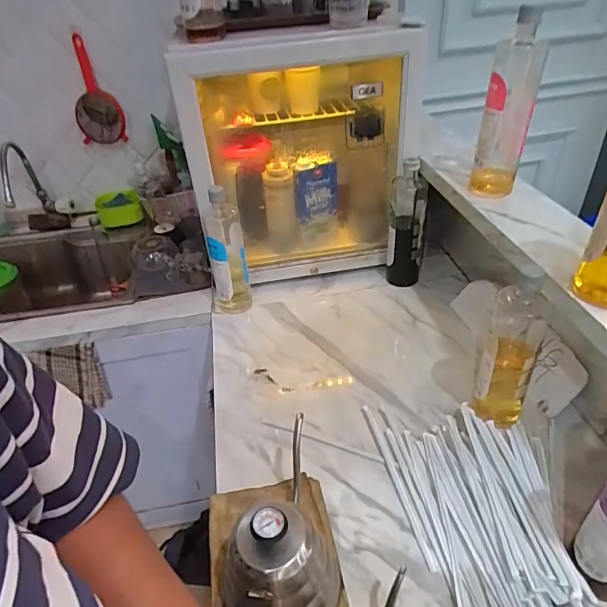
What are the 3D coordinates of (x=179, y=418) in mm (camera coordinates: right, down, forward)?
(-296, 273, 1098)

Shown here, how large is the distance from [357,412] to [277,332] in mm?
241

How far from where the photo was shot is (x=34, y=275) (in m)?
1.396

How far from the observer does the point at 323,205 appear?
1035mm

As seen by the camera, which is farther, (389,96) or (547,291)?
(389,96)

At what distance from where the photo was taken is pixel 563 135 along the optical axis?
4.755 feet

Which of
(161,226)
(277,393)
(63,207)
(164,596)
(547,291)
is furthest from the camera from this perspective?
(63,207)

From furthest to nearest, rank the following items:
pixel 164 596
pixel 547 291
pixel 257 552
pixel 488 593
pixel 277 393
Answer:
pixel 277 393 > pixel 547 291 > pixel 488 593 > pixel 257 552 > pixel 164 596

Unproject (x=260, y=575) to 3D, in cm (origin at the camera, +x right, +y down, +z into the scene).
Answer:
(-4.2, 26.4, 44.7)

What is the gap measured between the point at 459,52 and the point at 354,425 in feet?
3.588

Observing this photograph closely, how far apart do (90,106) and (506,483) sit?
1.294 m

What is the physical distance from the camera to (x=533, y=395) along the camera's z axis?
74.9 centimetres

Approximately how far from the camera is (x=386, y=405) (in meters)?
0.758

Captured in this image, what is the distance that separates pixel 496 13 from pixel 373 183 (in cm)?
60.8

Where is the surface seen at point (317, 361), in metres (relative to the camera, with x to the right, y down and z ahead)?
(0.025, 0.106, 0.850)

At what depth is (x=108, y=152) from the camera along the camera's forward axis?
130.1 centimetres

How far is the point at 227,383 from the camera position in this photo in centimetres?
83.0

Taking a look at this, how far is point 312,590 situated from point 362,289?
645 millimetres

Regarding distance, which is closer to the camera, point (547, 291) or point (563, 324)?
point (547, 291)

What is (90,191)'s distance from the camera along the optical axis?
4.480 feet

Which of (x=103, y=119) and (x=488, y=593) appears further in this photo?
(x=103, y=119)

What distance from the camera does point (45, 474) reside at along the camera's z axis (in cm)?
30.3

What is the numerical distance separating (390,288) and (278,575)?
693 millimetres
